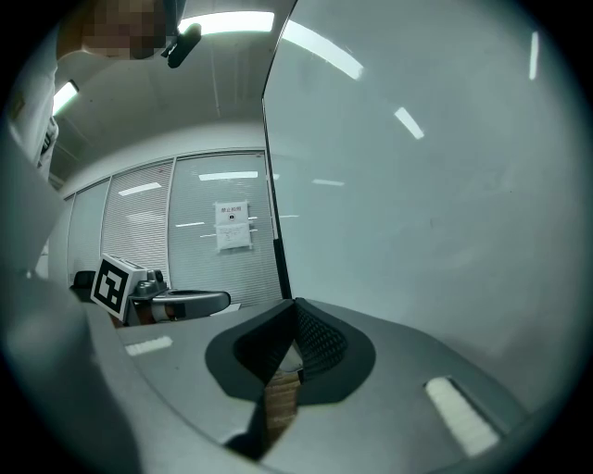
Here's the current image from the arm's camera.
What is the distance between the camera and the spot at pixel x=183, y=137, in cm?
It's about 121.7 centimeters away.

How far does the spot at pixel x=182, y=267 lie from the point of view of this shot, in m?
Estimated at 1.055 meters.

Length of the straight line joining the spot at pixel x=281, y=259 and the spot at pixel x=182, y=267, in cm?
Best guess: 126.9 centimeters.

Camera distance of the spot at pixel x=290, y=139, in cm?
Maybe 21.1 centimeters.

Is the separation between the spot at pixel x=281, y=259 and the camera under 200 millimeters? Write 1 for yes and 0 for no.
0

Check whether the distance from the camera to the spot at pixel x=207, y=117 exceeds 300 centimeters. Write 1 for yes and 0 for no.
0

